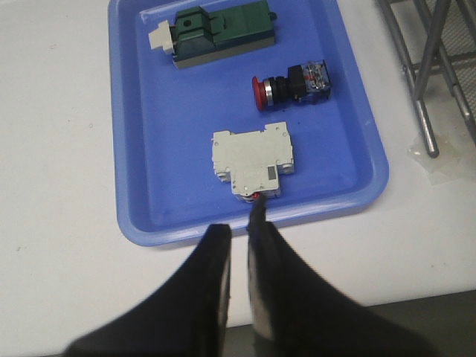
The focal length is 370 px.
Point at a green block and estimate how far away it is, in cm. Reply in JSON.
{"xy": [215, 33], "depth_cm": 39.0}
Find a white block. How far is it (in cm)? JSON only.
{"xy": [253, 160], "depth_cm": 33.6}
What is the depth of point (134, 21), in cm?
44.4
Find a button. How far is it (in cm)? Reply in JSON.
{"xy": [291, 85], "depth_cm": 35.9}
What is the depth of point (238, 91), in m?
0.399
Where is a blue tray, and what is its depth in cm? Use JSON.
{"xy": [141, 149], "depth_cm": 39.0}
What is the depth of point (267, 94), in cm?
36.1
